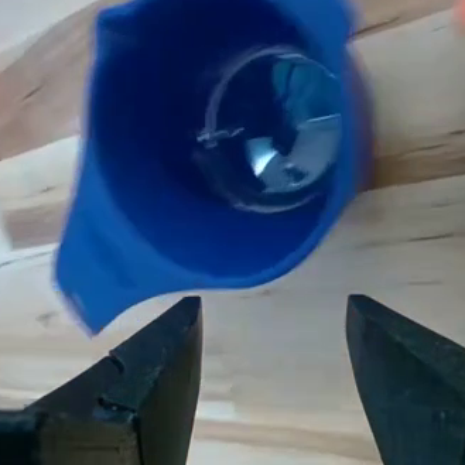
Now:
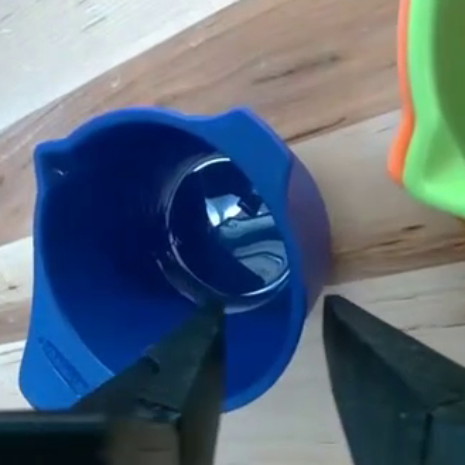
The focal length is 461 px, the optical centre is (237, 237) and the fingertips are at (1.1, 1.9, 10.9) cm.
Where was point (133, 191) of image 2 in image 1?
[183, 75]
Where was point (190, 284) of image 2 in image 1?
[228, 183]
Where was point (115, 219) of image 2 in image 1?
[162, 102]
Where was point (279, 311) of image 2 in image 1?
[311, 210]
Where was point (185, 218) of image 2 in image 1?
[230, 112]
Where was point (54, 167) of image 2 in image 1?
[113, 32]
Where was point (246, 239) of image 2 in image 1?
[292, 134]
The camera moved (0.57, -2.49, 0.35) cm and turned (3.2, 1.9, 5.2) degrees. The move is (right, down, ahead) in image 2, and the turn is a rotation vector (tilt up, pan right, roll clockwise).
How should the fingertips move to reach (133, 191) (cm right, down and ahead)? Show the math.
Match in image 1: (183, 75)
Lens distortion: small
Corrected for the turn = (183, 75) rotated by (-3.2, -1.9, -5.2) degrees = (155, 109)
Disparity in y = 109 - 191 = -82 px
Pixels from centre = 109 - 237 = -128 px
Depth = (focal length * move down - pixels from centre * move ahead) / disparity = (461 * (-2.49) - (-128) * 0.35) / (-82) = (-1147.89 - (-44.8)) / (-82) = -1103.09 / (-82) = 13.5 cm
Right of the camera = (x - centre x) * depth / focal length = (133 - 237) * 13.5 / 461 = -3.0 cm
Down from the camera = (y - centre y) * depth / focal length = (191 - 237) * 13.5 / 461 = -1.3 cm
Offset = (right, down, depth) - fingertips = (-3.0, -1.3, 13.5) - (1.1, 1.9, 10.9) = (-4.1, -3.2, 2.6) cm
Would the fingertips close on that exact spot? no
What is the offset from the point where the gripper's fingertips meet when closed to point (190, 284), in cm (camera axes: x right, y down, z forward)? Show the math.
Match in image 1: (228, 183)
Lens distortion: small
Corrected for the turn = (228, 183) rotated by (-3.2, -1.9, -5.2) degrees = (209, 211)
Disparity in y = 211 - 284 = -73 px
Pixels from centre = 211 - 237 = -26 px
Depth = (focal length * move down - pixels from centre * move ahead) / disparity = (461 * (-2.49) - (-26) * 0.35) / (-73) = (-1147.89 - (-9.1)) / (-73) = -1138.79 / (-73) = 15.6 cm
Right of the camera = (x - centre x) * depth / focal length = (190 - 237) * 15.6 / 461 = -1.6 cm
Down from the camera = (y - centre y) * depth / focal length = (284 - 237) * 15.6 / 461 = 1.6 cm
Offset = (right, down, depth) - fingertips = (-1.6, 1.6, 15.6) - (1.1, 1.9, 10.9) = (-2.7, -0.3, 4.7) cm
Would the fingertips close on that exact spot? no
